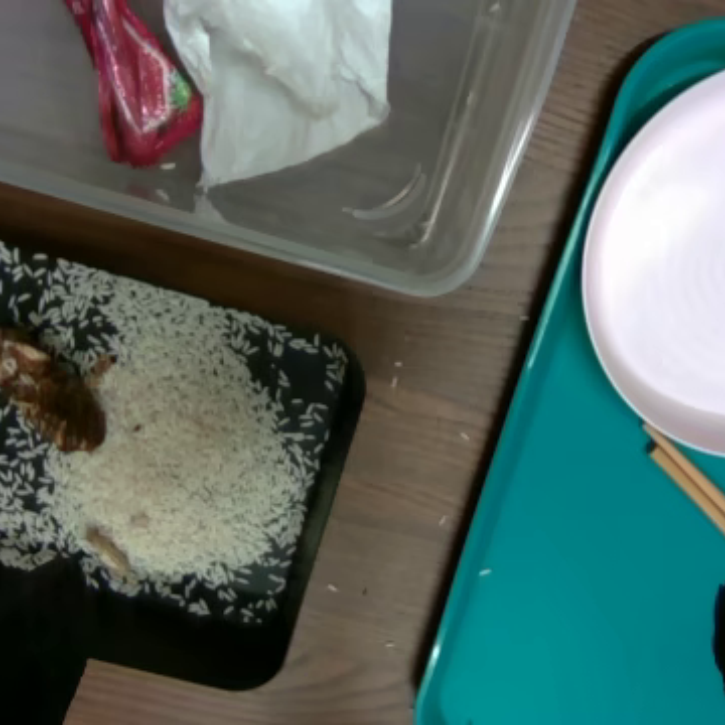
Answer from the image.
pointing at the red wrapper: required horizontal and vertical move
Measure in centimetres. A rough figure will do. 11 cm to the left, 5 cm up
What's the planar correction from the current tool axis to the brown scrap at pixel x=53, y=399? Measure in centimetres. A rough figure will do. 16 cm to the left, 8 cm down
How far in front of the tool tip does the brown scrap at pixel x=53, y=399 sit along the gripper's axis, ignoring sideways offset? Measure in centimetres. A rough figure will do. 19 cm
